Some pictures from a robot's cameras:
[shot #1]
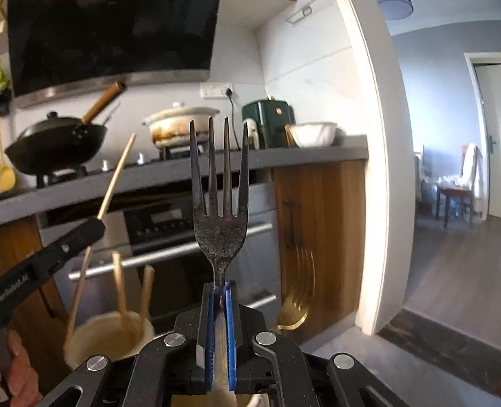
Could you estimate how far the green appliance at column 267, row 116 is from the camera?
107.8cm

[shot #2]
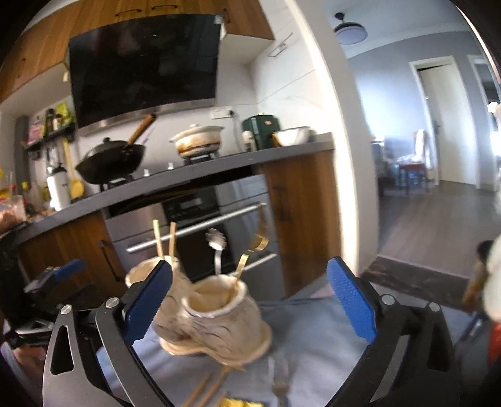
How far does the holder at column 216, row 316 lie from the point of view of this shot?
17.9cm

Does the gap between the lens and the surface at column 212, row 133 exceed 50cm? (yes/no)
yes

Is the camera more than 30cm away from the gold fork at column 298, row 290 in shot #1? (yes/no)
yes

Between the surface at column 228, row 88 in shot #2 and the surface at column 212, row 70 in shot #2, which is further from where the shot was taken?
the surface at column 228, row 88 in shot #2

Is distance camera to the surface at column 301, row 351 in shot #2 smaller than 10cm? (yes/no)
no

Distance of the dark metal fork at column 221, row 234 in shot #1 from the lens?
12.2cm

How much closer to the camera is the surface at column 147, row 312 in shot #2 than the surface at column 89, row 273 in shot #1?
34.6cm

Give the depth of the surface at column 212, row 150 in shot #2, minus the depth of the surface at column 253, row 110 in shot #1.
-25.7cm

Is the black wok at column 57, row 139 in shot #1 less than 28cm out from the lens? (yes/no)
no

